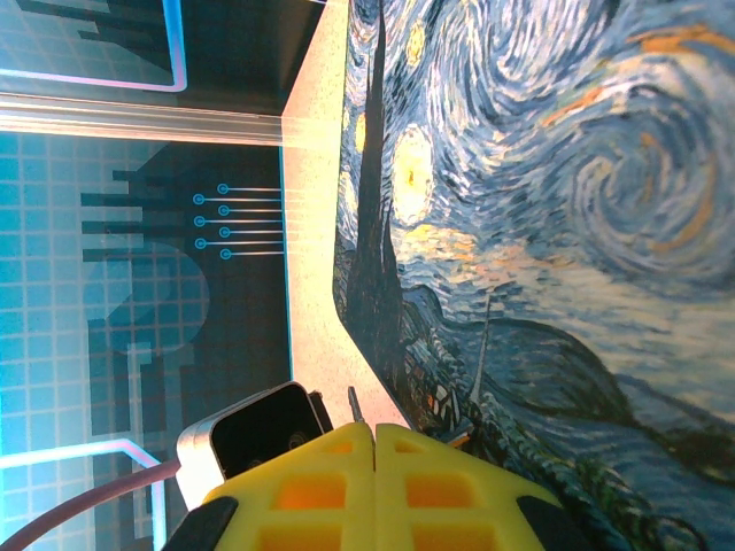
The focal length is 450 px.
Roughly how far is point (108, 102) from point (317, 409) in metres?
0.691

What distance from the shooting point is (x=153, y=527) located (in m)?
0.687

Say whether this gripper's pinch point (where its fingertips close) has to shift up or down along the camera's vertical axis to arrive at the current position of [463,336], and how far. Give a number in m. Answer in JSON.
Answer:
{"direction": "up", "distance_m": 0.023}

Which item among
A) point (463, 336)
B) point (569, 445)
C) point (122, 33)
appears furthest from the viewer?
point (122, 33)

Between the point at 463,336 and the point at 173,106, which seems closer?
the point at 463,336

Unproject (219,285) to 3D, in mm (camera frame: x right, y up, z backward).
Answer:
(-246, -8, -740)

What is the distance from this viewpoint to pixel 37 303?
0.651 m

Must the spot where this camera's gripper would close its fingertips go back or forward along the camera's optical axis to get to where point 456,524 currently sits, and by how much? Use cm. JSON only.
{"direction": "back", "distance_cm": 3.4}

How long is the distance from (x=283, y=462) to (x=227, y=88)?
2.240 ft

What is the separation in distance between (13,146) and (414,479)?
0.813 meters

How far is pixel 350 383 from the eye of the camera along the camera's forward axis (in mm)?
407

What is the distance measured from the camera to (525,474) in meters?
0.071

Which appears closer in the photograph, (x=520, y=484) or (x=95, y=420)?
(x=520, y=484)

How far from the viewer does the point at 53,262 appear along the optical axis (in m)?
0.661

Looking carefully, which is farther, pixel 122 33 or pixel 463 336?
pixel 122 33

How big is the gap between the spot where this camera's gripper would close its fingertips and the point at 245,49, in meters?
0.583

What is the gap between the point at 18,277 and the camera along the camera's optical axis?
2.118 ft

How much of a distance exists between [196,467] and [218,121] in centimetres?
67.7

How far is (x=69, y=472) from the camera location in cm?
65.3

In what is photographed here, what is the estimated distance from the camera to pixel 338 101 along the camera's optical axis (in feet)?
1.359

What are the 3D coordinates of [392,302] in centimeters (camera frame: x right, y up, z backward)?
(0.6, -0.6, -12.5)

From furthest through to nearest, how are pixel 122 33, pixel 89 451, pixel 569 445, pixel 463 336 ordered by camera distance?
pixel 89 451 > pixel 122 33 > pixel 463 336 > pixel 569 445

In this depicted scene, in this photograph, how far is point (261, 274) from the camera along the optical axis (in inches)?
30.07

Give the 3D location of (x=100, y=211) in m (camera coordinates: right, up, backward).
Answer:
(-0.412, 0.105, -0.684)

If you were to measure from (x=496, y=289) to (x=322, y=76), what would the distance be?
44.7cm

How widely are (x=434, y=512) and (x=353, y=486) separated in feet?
0.043

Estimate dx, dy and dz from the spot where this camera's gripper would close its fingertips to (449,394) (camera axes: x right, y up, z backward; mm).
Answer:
(16, 10, -3)
